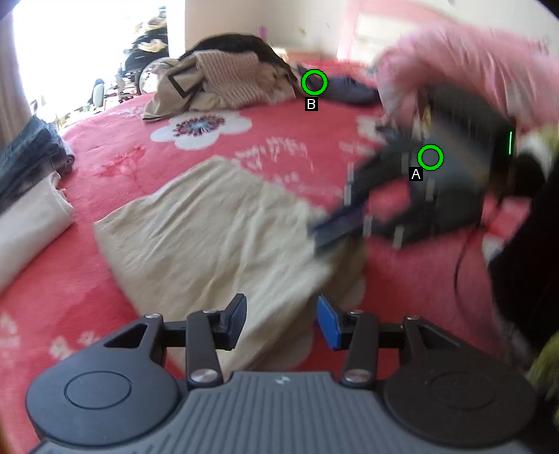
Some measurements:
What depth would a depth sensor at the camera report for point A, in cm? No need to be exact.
14
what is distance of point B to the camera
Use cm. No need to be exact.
56
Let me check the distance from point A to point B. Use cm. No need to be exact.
53
